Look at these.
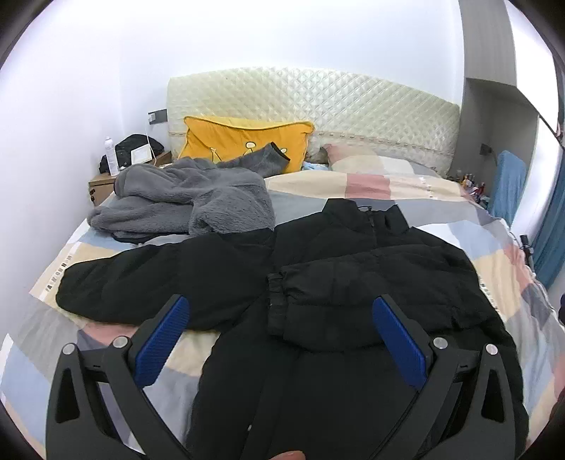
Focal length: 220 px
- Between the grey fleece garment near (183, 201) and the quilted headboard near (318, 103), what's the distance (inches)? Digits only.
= 32.6
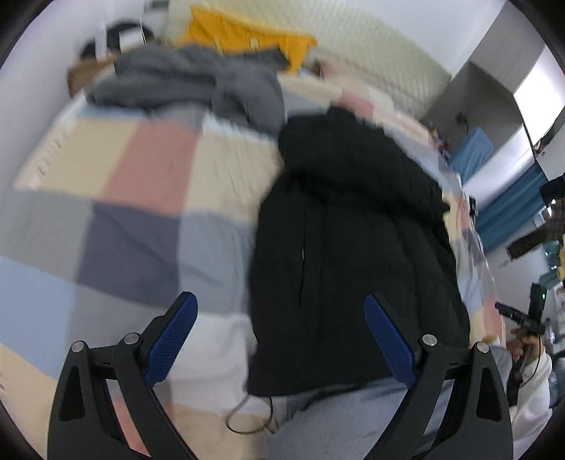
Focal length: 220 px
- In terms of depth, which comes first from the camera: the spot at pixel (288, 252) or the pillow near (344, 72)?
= spot at pixel (288, 252)
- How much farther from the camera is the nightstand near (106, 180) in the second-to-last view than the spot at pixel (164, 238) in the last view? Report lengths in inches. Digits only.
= 23.3
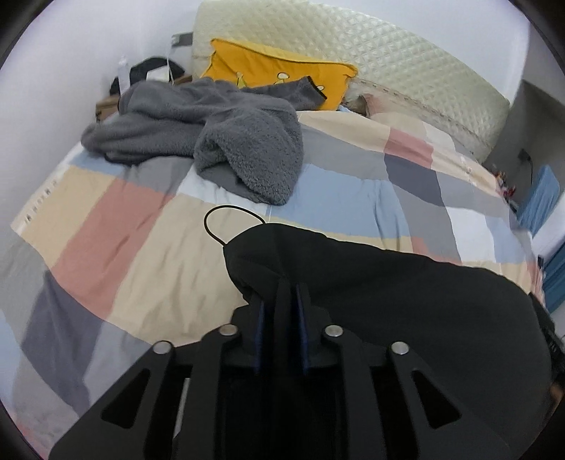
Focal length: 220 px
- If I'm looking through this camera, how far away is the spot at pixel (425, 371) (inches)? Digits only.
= 1.9
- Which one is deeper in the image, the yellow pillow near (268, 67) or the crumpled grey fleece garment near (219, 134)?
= yellow pillow
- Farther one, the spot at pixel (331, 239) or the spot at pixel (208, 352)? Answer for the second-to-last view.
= spot at pixel (331, 239)
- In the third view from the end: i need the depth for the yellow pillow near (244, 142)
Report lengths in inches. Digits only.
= 36.7
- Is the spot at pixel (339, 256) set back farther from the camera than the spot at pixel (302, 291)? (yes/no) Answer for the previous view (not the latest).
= Yes
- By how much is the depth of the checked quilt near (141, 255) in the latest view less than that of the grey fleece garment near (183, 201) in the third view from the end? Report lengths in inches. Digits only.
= 11.4
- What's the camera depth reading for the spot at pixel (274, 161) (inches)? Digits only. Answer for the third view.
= 14.0
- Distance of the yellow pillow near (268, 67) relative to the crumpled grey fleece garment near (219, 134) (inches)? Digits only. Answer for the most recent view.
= 24.5
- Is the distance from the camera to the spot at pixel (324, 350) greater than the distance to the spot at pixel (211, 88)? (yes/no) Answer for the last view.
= No
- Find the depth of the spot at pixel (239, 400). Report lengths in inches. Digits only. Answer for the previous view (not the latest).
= 8.4
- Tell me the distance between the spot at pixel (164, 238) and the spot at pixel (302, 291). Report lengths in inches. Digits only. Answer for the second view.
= 8.3
